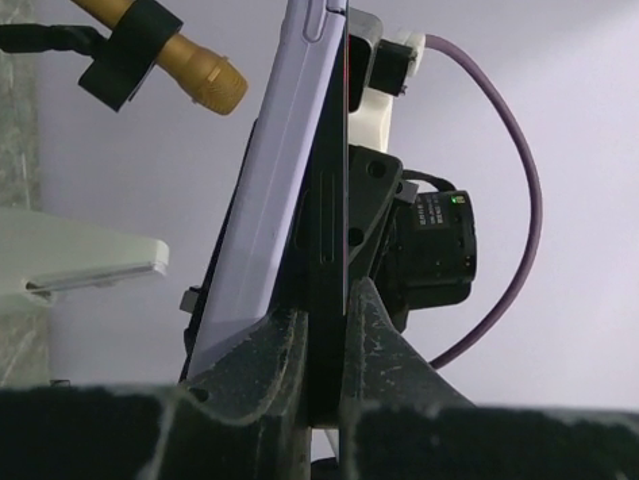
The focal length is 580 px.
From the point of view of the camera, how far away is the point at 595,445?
32 millimetres

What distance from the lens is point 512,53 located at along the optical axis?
803mm

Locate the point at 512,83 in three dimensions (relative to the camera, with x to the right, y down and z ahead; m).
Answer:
(0.278, -0.225, 0.810)

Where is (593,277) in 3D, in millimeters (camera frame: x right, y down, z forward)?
(421, 58, 868)

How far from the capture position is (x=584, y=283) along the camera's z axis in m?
0.870

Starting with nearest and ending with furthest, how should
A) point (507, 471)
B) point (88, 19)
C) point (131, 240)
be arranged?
point (507, 471) < point (131, 240) < point (88, 19)

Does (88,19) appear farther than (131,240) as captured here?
Yes

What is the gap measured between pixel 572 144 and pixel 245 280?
2.705 ft

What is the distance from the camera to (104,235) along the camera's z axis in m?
0.644

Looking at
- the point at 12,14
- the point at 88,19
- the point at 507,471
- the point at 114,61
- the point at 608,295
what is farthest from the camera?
the point at 608,295

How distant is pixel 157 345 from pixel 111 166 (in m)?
0.258

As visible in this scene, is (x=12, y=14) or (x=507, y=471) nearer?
(x=507, y=471)

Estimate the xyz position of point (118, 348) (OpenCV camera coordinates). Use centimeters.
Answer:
(-28.3, 15.2, 85.2)

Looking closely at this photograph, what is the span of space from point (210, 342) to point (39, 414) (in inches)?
3.26

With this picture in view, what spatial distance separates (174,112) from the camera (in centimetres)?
81.6

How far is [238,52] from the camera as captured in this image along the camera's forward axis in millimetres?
805

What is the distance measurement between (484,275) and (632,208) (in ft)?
0.824

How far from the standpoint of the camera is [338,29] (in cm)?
12.0

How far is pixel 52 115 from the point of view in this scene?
81.0cm

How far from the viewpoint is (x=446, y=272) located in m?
0.331

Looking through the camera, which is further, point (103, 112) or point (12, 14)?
point (103, 112)

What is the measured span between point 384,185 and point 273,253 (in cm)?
13.7

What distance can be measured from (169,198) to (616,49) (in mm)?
676
